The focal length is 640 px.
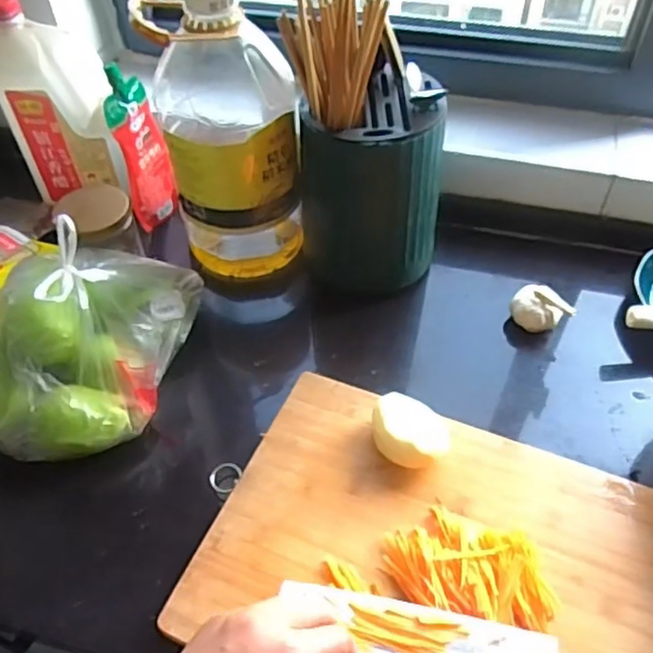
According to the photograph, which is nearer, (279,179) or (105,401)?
(105,401)

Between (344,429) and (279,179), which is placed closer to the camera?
(344,429)

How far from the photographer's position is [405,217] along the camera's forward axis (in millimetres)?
662

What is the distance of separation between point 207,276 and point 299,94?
9.83 inches

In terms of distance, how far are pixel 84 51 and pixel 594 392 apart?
703mm

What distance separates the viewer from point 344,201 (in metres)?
0.661

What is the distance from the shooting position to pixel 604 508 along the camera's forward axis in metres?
0.559

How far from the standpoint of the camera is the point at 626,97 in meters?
0.778

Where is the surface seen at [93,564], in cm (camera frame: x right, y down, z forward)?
(-19.9, 20.4, 54.8)

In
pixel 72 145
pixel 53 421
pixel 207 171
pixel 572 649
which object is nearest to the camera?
pixel 572 649

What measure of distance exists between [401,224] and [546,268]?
0.234 meters

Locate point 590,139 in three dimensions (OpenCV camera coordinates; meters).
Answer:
(0.326, -0.230, 0.788)

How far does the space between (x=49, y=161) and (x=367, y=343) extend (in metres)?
0.448

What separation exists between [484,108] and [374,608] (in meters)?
0.653

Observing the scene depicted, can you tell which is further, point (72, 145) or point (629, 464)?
point (72, 145)

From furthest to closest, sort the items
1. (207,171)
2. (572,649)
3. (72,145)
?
(72,145)
(207,171)
(572,649)

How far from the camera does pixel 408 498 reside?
1.849ft

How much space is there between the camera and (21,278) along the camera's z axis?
59.2 cm

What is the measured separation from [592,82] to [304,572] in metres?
0.667

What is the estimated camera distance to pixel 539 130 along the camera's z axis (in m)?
0.811

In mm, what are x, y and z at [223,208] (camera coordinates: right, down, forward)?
(-110, -126, 683)

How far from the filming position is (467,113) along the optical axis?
84.1cm

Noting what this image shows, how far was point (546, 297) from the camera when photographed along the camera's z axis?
68.2 centimetres
